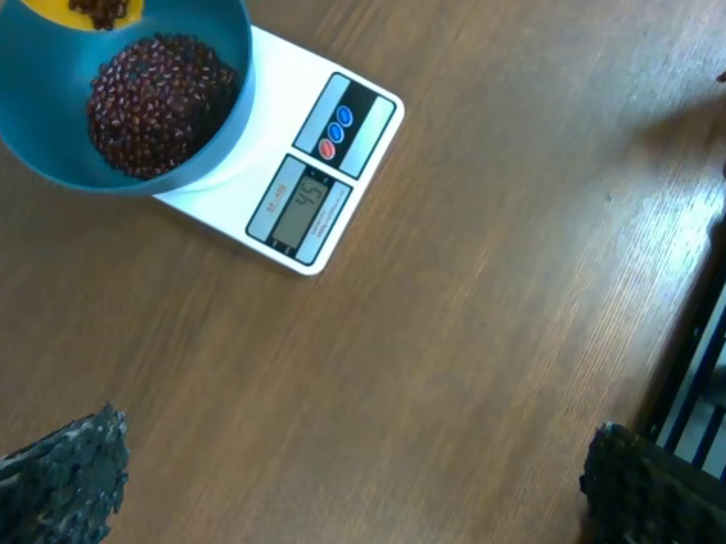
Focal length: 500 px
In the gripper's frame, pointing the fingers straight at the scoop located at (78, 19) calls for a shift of 18.3 centimetres to the left and 7.8 centimetres up.
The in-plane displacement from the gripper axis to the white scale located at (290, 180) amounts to 5.5 centimetres to the left and 2.9 centimetres down.
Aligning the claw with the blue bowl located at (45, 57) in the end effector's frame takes 21.7 centimetres to the left and 5.5 centimetres up.
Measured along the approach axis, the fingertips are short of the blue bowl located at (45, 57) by 29.3 centimetres.
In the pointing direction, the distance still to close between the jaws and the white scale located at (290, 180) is 28.8 centimetres.
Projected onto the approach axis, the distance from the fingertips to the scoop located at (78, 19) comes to 28.2 centimetres.
